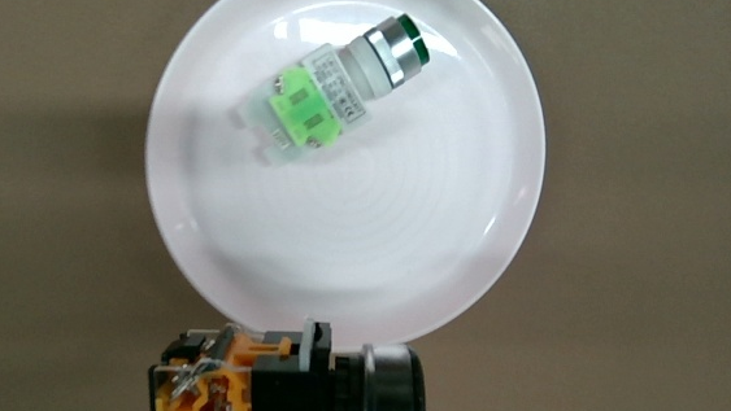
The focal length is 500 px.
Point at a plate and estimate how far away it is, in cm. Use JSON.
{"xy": [378, 236], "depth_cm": 26.0}
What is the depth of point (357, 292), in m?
0.270
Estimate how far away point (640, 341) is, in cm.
29.1
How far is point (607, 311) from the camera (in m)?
0.283
